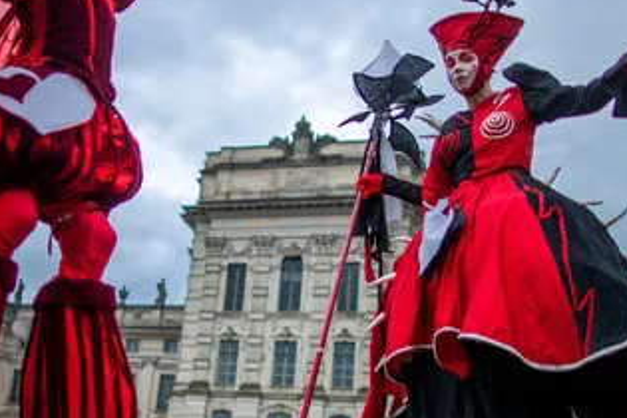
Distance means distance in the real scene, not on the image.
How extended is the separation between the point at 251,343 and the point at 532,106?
2990 centimetres

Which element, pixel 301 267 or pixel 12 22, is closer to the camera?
pixel 12 22

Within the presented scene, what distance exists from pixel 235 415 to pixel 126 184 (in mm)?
30075

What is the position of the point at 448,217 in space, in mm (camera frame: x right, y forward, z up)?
(590, 3647, -43)

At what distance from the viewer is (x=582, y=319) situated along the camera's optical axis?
3.12m

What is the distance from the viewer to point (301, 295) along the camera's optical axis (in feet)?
109

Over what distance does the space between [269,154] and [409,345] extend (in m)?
32.1

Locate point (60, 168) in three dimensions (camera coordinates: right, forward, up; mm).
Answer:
(-897, 2818, 145)

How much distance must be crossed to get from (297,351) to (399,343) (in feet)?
95.8

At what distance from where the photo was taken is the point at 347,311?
106ft

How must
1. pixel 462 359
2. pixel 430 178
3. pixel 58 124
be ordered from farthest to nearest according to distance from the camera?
1. pixel 430 178
2. pixel 462 359
3. pixel 58 124

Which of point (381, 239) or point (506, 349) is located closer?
point (506, 349)

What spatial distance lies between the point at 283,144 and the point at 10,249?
33.2 m

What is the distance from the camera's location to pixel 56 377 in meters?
2.75

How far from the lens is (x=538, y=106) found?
3822 millimetres

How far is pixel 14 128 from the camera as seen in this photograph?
8.89ft

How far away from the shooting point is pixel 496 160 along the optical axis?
3812mm

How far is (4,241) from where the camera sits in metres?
2.70

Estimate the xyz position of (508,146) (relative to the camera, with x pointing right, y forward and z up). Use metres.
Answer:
(0.88, 3.82, 0.28)

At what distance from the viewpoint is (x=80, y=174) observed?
2.89 meters

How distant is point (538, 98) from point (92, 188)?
2.07 m

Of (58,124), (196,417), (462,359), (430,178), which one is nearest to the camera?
(58,124)
